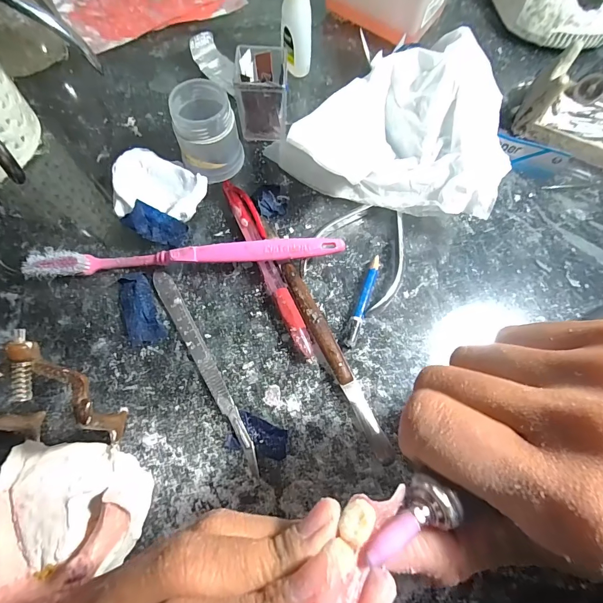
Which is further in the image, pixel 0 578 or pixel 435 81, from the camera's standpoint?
pixel 435 81

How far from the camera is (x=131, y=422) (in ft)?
0.68

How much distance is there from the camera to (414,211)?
0.811ft

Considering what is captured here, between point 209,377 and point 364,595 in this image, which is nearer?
point 364,595

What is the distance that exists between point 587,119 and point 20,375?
0.41m

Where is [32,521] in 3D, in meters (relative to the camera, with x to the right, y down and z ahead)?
(-0.131, 0.107, 0.176)

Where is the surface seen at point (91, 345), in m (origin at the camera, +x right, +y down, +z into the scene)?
(-0.129, 0.027, 0.221)

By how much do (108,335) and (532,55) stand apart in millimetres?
410

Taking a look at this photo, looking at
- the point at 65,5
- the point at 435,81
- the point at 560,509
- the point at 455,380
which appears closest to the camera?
the point at 560,509

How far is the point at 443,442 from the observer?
0.326ft

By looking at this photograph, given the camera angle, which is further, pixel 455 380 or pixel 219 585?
pixel 455 380

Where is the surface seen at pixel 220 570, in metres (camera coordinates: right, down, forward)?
(-0.020, 0.066, 0.089)

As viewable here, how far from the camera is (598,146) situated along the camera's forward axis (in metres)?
0.27

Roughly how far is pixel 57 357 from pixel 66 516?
9.0 centimetres

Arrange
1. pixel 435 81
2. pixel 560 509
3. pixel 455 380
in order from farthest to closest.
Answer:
pixel 435 81 → pixel 455 380 → pixel 560 509

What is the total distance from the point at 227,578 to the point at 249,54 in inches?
10.99

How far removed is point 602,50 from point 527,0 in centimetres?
9.3

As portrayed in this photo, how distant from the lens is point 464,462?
95 mm

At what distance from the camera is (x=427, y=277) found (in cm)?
24.4

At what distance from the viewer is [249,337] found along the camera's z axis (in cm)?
22.7

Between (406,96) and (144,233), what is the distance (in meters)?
0.20

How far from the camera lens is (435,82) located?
0.758 ft

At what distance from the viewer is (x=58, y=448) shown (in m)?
0.19
